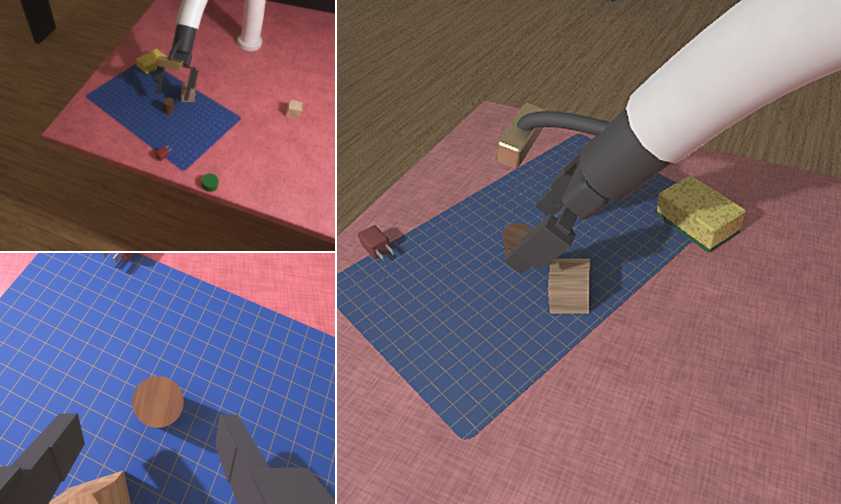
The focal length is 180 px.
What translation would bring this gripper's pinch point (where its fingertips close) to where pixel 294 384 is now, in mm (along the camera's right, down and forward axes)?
(125, -24, 58)

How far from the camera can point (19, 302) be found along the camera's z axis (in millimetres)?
175

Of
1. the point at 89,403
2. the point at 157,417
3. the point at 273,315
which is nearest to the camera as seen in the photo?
the point at 157,417

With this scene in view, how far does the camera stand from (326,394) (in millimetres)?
164

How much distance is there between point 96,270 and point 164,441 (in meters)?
0.181

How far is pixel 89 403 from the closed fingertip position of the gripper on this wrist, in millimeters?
74

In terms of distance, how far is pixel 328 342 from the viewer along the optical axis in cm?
17.7

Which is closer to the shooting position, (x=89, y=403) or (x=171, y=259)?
(x=89, y=403)

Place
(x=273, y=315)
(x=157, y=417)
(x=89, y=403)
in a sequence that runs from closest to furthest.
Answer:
(x=157, y=417), (x=89, y=403), (x=273, y=315)

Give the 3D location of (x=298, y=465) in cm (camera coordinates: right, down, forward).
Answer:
(10.7, 7.1, 14.8)

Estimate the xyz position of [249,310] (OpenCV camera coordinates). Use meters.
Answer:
(0.082, -0.068, 0.182)

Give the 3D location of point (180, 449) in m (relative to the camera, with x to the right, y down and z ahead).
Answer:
(0.010, 0.057, 0.148)

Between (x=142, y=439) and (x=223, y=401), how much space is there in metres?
0.076

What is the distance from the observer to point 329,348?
17.6cm

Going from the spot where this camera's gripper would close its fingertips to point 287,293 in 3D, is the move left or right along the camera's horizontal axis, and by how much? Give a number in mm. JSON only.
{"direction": "right", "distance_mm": 136}

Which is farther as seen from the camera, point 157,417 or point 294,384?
point 294,384

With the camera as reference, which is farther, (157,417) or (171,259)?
(171,259)

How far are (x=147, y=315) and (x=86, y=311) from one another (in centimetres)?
5.8

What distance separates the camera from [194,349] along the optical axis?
0.558ft

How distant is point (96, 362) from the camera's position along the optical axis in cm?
16.3

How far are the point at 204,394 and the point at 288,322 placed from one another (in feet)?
0.371

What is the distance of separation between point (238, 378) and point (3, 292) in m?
0.241

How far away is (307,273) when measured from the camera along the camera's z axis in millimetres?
198

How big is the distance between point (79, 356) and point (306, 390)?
0.674 ft

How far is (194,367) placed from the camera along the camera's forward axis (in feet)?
0.543

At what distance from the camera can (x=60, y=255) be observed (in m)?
0.190
